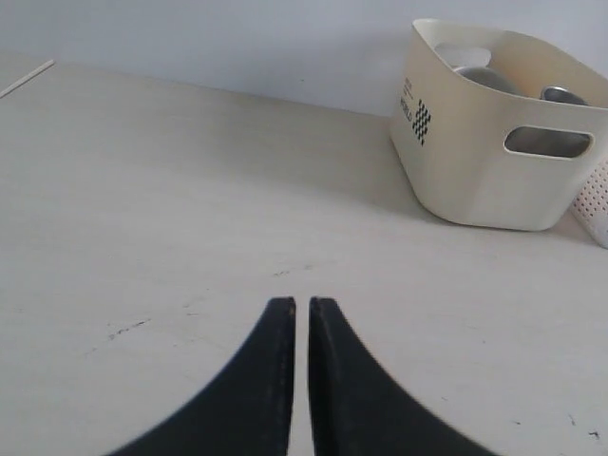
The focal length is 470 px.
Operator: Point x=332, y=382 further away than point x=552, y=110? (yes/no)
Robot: no
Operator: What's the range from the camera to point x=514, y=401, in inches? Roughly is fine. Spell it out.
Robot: twelve inches
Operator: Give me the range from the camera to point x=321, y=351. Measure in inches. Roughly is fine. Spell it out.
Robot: four inches
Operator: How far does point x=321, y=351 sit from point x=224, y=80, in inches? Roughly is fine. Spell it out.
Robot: twenty-four inches
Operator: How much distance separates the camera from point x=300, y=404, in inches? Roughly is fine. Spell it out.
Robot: eleven inches
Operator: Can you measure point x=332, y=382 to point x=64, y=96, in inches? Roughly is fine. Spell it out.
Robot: twenty-four inches
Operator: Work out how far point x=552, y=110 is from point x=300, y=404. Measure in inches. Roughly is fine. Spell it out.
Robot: twelve inches
